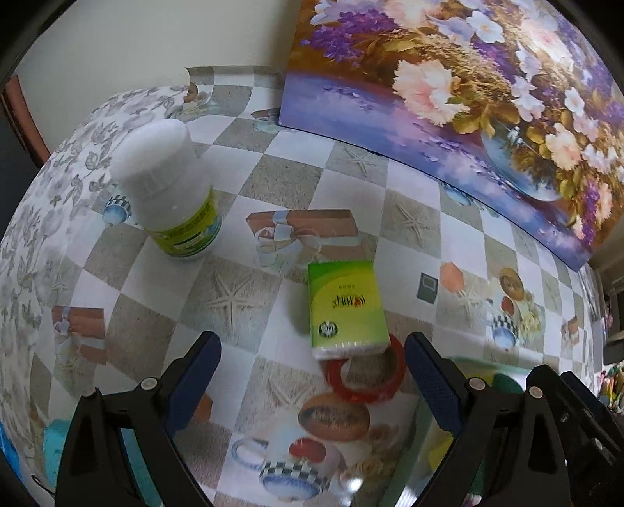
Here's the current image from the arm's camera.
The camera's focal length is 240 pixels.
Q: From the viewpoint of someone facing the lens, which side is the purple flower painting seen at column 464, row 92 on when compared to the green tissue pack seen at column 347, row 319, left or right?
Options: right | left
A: left
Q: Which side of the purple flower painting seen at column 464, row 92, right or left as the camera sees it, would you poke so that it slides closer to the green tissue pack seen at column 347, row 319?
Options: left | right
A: right
